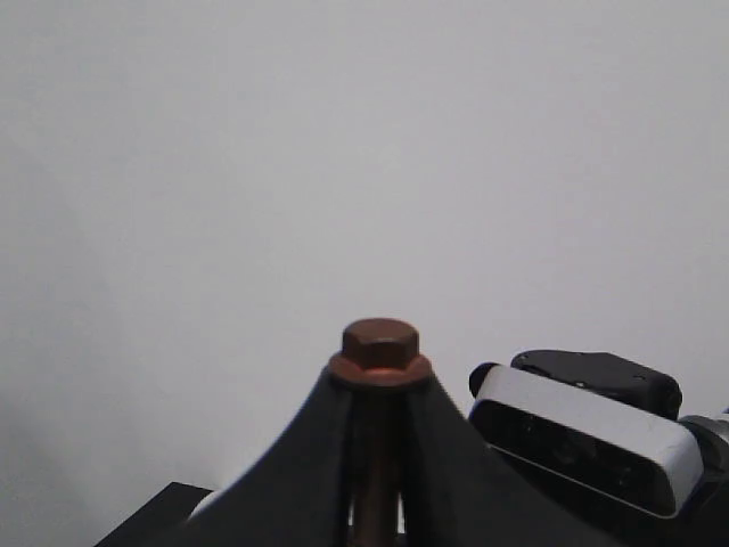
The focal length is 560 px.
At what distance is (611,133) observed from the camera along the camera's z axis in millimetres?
641

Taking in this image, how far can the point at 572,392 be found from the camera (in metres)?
0.198

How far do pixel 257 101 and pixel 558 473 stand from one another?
2.042 feet

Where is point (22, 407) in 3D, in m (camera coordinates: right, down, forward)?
(-0.536, 0.248, 0.888)

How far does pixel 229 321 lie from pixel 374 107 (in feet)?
1.177

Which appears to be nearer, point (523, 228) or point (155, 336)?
point (523, 228)

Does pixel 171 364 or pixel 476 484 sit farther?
pixel 171 364

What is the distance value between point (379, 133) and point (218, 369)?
1.344 feet

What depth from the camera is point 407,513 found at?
0.340 feet

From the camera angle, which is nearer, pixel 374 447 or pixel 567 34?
pixel 374 447

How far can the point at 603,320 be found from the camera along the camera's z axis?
68.5 centimetres

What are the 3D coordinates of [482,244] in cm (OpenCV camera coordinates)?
(14.5, -0.6, 69.8)

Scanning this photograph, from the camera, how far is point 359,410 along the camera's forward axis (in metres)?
0.101

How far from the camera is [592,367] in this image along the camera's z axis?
0.258 m

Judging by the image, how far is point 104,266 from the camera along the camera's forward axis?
0.819m

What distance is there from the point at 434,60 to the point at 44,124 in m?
0.546

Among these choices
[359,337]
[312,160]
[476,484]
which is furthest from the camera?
[312,160]

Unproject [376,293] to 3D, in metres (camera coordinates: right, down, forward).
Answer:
(0.015, 0.059, 0.741)

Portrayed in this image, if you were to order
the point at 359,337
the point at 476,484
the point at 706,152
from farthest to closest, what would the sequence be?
the point at 706,152
the point at 359,337
the point at 476,484

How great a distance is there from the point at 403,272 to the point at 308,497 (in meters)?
0.660

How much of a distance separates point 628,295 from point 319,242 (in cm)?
38.5

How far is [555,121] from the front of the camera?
2.137ft

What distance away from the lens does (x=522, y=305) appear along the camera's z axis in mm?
702
